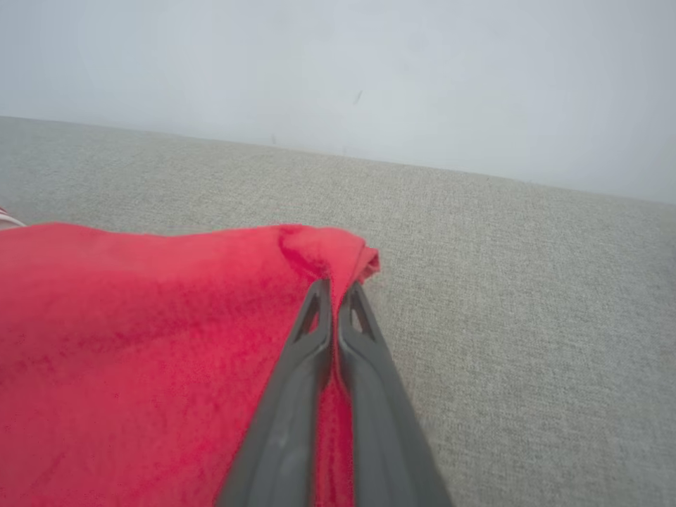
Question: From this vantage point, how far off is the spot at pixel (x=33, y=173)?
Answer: 28.6 cm

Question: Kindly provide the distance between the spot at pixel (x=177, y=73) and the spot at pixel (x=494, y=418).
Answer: 54.1 cm

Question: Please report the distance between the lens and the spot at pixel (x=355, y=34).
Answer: 39.3 cm

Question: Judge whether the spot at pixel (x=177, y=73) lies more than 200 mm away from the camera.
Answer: Yes

